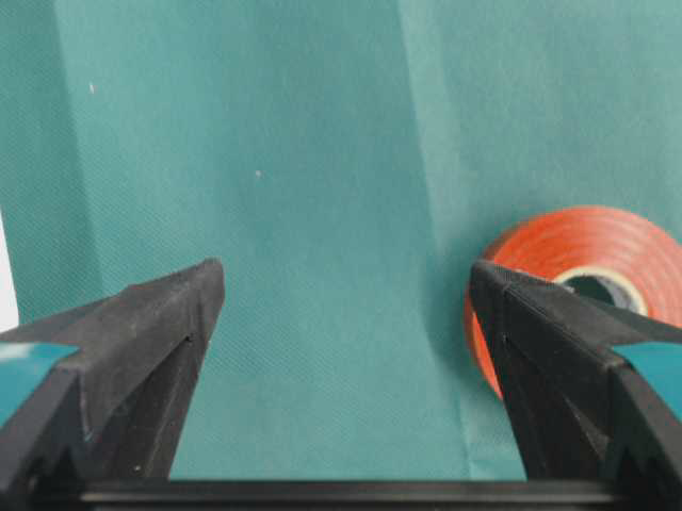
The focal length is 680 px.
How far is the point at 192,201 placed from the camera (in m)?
0.236

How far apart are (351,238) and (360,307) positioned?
24 mm

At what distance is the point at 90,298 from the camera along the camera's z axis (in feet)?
0.774

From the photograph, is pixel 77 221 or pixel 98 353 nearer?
pixel 98 353

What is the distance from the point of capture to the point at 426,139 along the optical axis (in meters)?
0.236

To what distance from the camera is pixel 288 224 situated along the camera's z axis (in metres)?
0.236

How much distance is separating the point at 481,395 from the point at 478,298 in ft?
0.290

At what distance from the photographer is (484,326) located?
0.156 metres

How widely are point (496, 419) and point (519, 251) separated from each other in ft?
0.202

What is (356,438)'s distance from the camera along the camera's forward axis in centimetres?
23.6

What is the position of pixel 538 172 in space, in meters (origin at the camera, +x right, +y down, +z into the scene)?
(0.072, -0.027, 0.235)

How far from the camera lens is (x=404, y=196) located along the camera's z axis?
0.236m

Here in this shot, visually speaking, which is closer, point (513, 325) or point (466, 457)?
point (513, 325)

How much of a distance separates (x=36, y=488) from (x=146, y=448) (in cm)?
4.3

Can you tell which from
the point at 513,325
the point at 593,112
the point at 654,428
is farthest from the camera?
the point at 593,112

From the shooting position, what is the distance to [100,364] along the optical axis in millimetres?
98

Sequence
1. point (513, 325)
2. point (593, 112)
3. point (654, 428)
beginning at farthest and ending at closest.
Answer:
point (593, 112) > point (513, 325) > point (654, 428)

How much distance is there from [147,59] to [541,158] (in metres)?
0.141

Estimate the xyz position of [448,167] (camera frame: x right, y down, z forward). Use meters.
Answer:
(0.041, -0.029, 0.236)

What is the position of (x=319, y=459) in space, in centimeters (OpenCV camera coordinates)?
(-0.4, 7.3, 23.6)

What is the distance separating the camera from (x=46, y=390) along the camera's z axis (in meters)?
0.090

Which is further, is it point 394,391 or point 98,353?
point 394,391

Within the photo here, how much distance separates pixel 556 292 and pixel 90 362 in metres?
0.088
